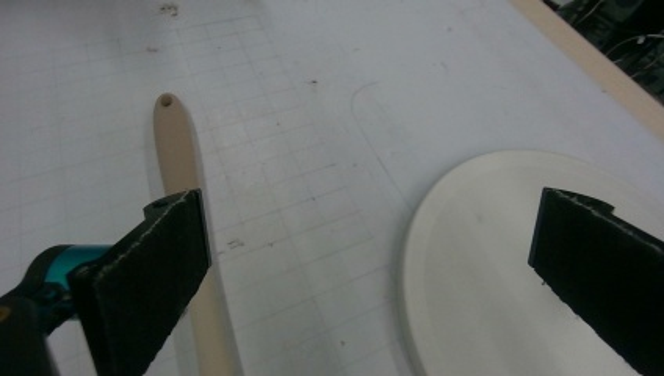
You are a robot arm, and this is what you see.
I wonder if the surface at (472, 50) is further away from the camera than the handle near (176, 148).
Yes.

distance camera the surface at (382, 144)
250 mm.

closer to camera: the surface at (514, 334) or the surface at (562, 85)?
The surface at (514, 334).

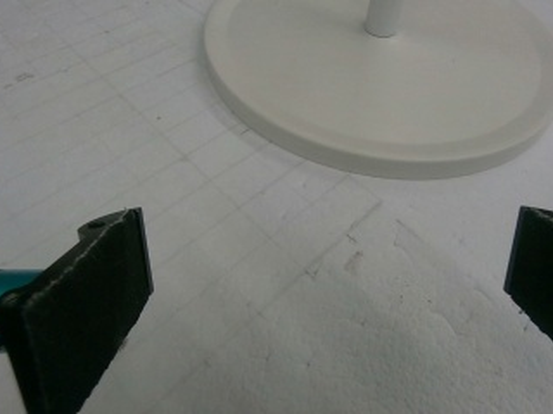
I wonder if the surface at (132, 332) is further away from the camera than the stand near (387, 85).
No.

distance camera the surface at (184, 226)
151 mm.

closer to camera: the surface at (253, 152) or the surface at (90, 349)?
The surface at (90, 349).

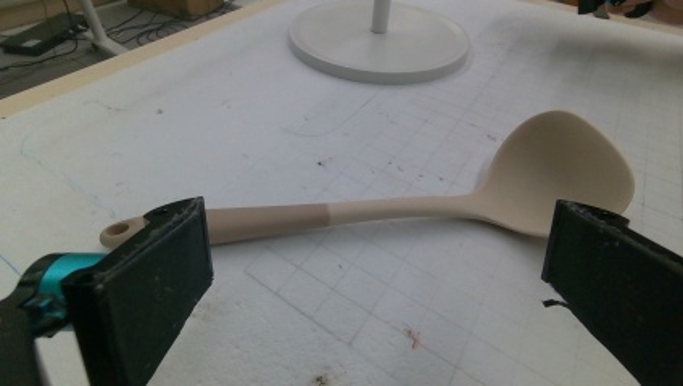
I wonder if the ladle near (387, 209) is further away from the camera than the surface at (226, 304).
Yes.

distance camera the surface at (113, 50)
1589 mm.

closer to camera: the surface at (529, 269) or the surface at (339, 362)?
The surface at (339, 362).

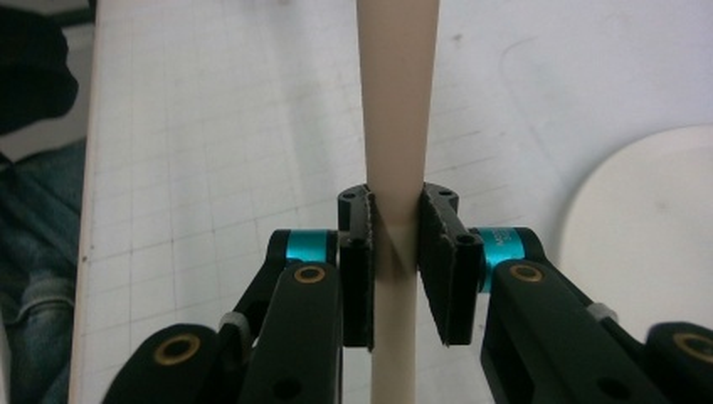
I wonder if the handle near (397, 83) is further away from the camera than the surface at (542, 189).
No.

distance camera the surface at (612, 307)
167 mm.

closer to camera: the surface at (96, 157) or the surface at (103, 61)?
The surface at (96, 157).

